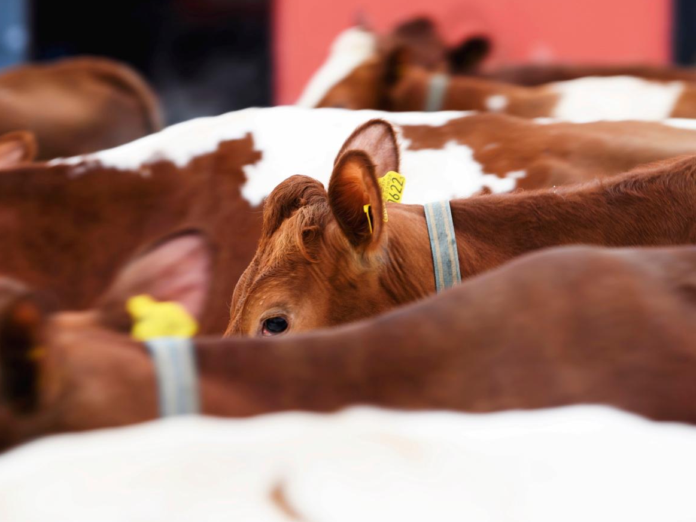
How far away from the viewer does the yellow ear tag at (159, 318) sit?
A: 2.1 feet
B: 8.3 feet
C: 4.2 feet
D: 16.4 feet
C
